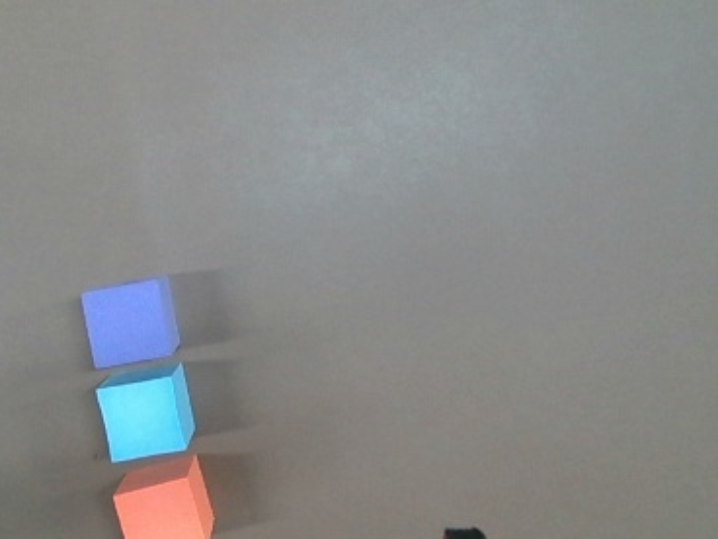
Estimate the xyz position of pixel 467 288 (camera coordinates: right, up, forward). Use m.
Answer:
(0.089, -0.016, 0.651)

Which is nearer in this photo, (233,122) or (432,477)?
(233,122)

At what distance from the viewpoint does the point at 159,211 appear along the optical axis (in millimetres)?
616

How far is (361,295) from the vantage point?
25.27 inches

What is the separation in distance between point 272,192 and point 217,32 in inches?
5.43

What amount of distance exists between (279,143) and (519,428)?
0.32 meters

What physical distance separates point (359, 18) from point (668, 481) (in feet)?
1.56

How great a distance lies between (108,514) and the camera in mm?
636

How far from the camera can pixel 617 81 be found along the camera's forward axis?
0.65 m

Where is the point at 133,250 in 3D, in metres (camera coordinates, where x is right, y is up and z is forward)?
(-0.189, 0.016, 0.617)

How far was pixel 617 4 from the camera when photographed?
642 mm

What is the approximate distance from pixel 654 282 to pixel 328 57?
0.33 m

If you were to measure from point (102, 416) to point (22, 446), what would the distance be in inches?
4.27

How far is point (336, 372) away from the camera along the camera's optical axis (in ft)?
2.12

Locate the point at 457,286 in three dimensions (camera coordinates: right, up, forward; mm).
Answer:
(81, -14, 650)

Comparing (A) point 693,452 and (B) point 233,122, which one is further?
(A) point 693,452

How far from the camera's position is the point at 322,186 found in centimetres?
62.9

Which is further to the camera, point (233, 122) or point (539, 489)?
point (539, 489)

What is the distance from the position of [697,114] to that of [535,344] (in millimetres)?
232

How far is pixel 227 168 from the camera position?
0.62m

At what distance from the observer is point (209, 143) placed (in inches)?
24.22
